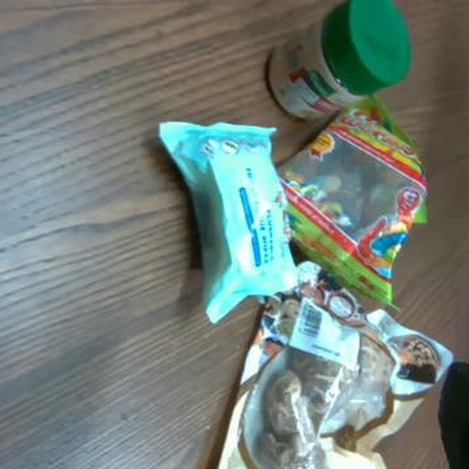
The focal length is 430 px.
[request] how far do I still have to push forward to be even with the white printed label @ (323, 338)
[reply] About 16.8 centimetres
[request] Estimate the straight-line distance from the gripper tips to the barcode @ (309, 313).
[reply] About 22.8 centimetres
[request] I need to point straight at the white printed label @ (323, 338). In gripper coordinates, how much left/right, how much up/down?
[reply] 8.0 centimetres right, 12.6 centimetres down
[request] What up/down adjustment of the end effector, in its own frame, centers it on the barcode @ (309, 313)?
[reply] 11.5 centimetres down
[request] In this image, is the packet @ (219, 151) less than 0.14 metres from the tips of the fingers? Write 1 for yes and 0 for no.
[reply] 0
